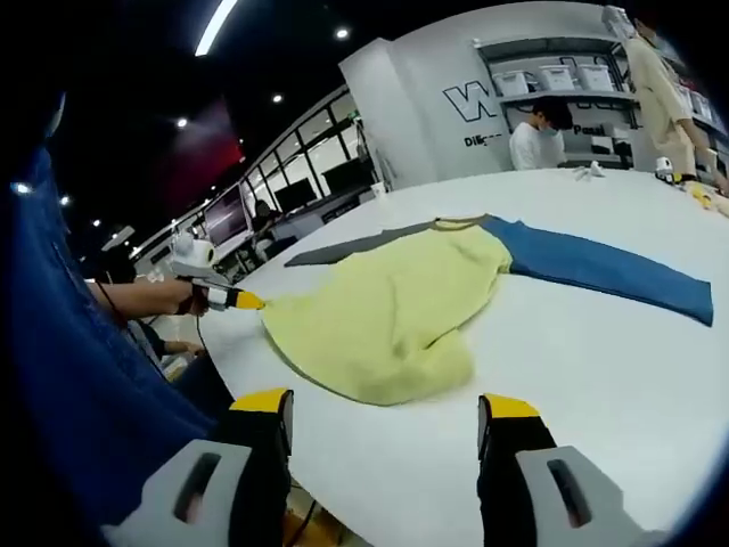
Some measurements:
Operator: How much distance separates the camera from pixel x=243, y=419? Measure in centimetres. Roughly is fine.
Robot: 7 cm.
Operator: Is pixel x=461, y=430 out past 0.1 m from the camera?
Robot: Yep.
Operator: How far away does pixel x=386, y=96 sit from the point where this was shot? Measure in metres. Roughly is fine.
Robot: 2.16 m.
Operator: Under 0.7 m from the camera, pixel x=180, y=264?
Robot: Yep.
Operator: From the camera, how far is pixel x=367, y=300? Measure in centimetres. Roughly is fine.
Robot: 35 cm.
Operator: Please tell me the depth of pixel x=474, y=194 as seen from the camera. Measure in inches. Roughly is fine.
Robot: 27 in.
